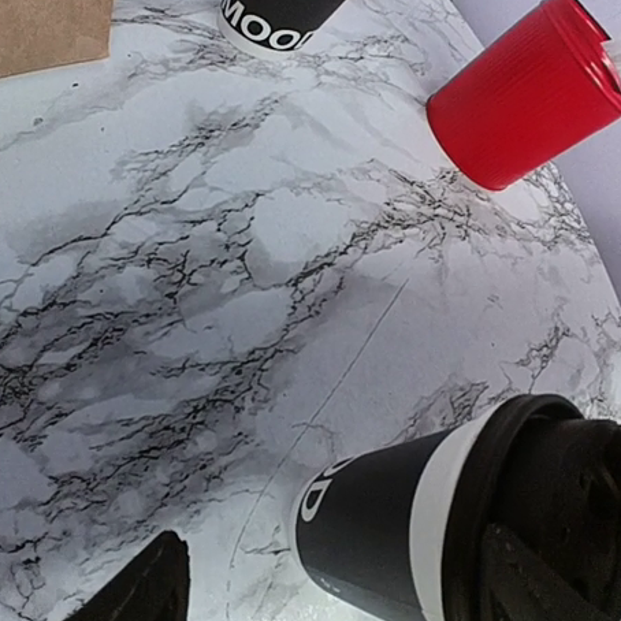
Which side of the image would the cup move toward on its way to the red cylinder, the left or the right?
right
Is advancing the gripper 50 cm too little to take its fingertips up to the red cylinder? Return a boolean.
false
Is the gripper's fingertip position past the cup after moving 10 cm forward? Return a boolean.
false
